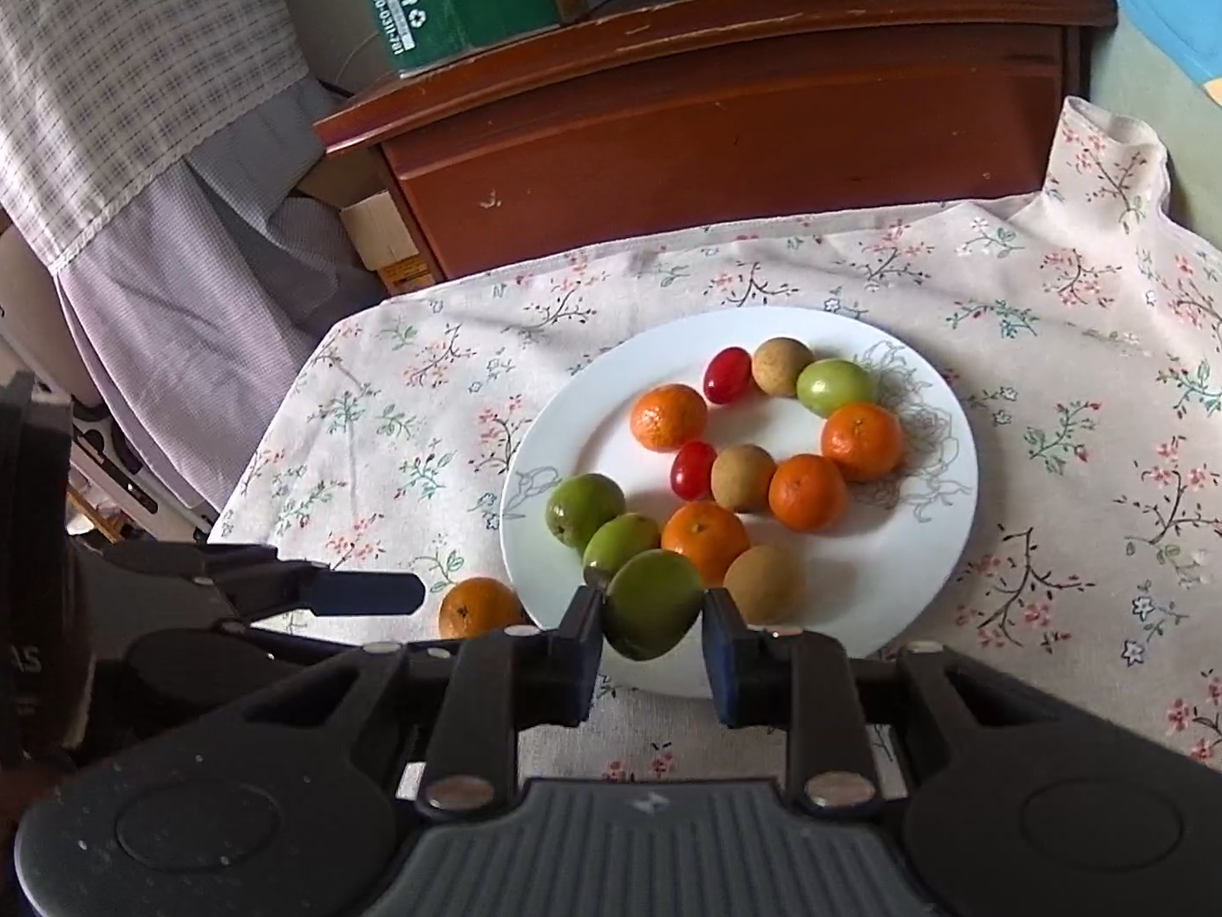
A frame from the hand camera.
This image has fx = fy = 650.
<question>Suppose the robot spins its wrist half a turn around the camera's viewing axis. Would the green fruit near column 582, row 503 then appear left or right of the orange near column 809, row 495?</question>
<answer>Right</answer>
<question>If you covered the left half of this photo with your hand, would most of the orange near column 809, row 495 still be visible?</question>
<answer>Yes</answer>
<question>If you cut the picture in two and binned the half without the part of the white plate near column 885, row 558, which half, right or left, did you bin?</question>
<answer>Left</answer>
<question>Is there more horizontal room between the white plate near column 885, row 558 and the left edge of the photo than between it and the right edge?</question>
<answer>Yes</answer>
